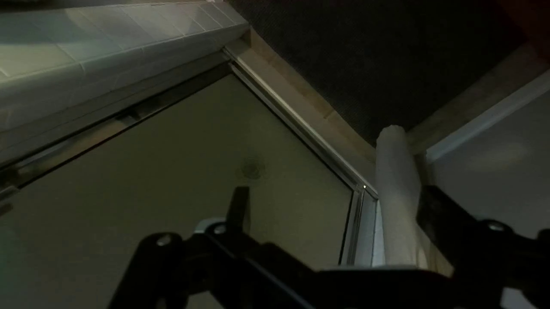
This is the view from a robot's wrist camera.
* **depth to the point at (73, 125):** 58 cm.
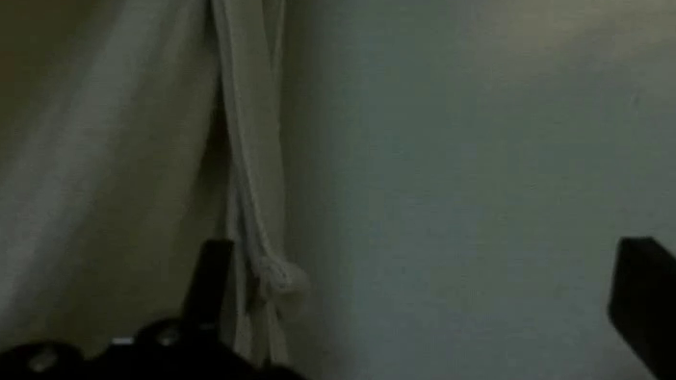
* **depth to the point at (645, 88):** 28 cm.
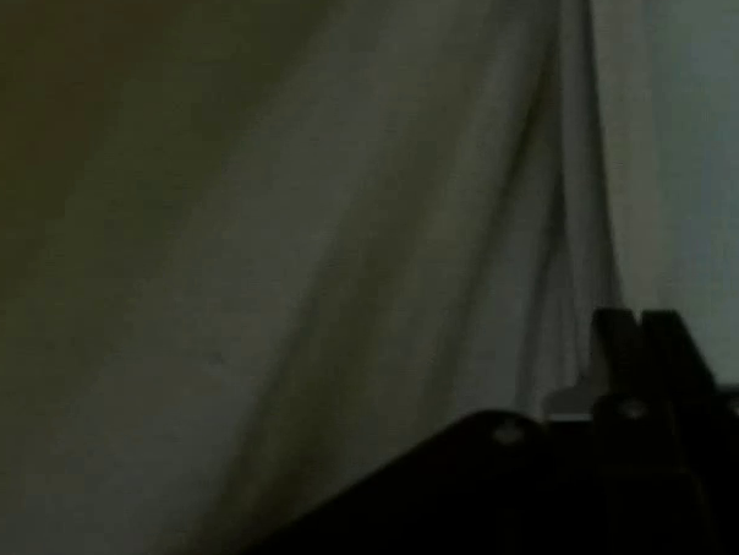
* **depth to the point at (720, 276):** 27 cm.
